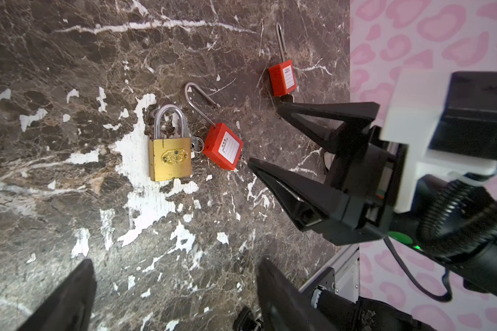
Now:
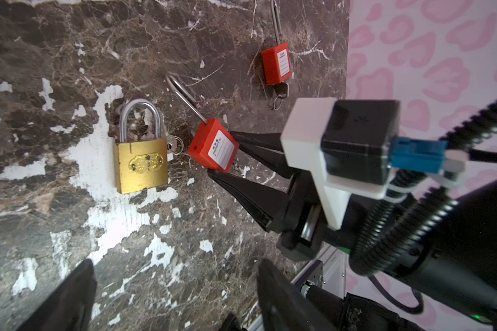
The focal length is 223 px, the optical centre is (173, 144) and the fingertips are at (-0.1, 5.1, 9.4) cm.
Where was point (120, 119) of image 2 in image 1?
[154, 120]
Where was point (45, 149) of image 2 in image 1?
[99, 142]
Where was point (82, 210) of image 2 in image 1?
[123, 193]
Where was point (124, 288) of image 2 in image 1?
[154, 266]
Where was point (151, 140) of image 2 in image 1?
[179, 138]
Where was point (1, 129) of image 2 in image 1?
[70, 125]
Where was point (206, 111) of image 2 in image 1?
[221, 117]
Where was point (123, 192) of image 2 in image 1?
[156, 180]
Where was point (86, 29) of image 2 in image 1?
[130, 50]
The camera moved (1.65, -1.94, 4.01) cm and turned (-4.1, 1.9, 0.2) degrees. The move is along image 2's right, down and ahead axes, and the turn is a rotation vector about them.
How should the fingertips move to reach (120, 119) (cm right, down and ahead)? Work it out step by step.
Same point in image 1: (154, 120)
Lens distortion: small
Corrected for the turn = (154, 120) rotated by (4.1, -1.9, -0.2) degrees = (146, 104)
Shift in x = 146 - 120 = 26 px
Pixels from centre = 146 - 173 = -27 px
Depth = (focal length · move right - pixels from centre · move ahead) / shift = (223 · 1.65 - (-27) · 4.01) / 26 = (367.95 - (-108.27)) / 26 = 476.22 / 26 = 18.3 cm
Right of the camera ≈ -4.4 cm
Down from the camera ≈ -1.9 cm
From the fingertips = (right, down, depth) - fingertips = (-4.4, -1.9, 18.3) - (-0.1, 5.1, 9.4) = (-4.3, -7.0, 8.9) cm
Would the fingertips close on that exact spot? no
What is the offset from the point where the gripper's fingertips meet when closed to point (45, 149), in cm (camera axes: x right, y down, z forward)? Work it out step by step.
Same point in image 1: (99, 142)
Lens distortion: small
Corrected for the turn = (99, 142) rotated by (4.1, -1.9, -0.2) degrees = (90, 126)
Shift in x = 90 - 45 = 45 px
Pixels from centre = 90 - 173 = -83 px
Depth = (focal length · move right - pixels from centre · move ahead) / shift = (223 · 1.65 - (-83) · 4.01) / 45 = (367.95 - (-332.83)) / 45 = 700.78 / 45 = 15.6 cm
Right of the camera = (x - centre x) · depth / focal length = (45 - 173) · 15.6 / 223 = -9.0 cm
Down from the camera = (y - centre y) · depth / focal length = (149 - 144) · 15.6 / 223 = 0.3 cm
From the fingertips = (right, down, depth) - fingertips = (-9.0, 0.3, 15.6) - (-0.1, 5.1, 9.4) = (-8.9, -4.8, 6.2) cm
Would the fingertips close on that exact spot? no
